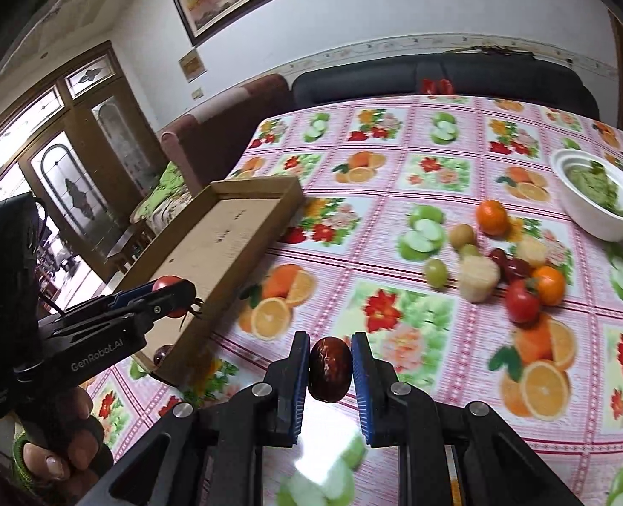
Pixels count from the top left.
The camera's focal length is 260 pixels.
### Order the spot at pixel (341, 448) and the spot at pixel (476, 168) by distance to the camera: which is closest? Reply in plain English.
The spot at pixel (341, 448), it seems.

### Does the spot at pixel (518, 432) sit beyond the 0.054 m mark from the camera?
yes

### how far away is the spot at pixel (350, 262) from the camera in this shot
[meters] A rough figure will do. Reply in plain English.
Close to 0.26 m.

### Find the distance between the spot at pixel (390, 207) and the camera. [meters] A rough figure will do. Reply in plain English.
The depth is 0.30 m.

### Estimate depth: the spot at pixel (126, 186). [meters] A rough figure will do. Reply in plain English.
2.50 m from the camera.

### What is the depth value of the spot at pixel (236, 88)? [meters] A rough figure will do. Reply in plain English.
I'd say 1.40 m.

